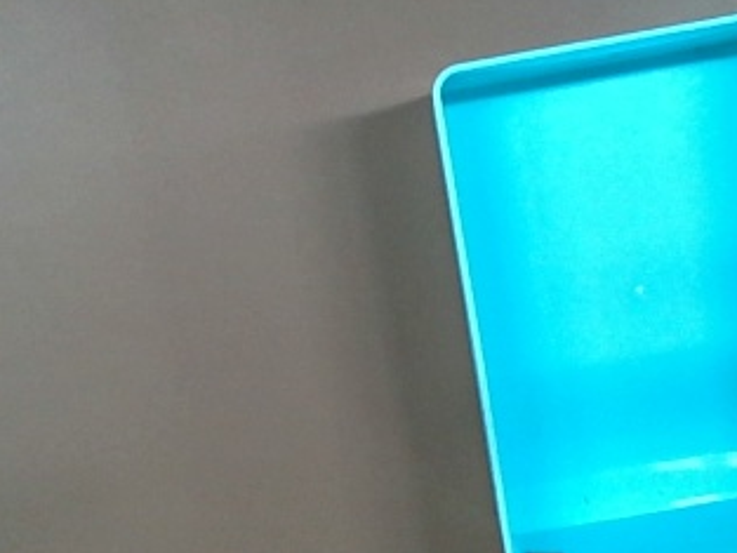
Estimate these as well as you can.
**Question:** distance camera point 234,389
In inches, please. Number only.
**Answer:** 23.4

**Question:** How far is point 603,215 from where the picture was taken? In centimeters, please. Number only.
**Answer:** 58.1

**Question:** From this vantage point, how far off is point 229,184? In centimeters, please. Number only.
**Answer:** 57.2

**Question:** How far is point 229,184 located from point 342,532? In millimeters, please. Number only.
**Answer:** 243

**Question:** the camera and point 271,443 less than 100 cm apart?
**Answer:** yes

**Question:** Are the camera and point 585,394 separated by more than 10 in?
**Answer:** yes

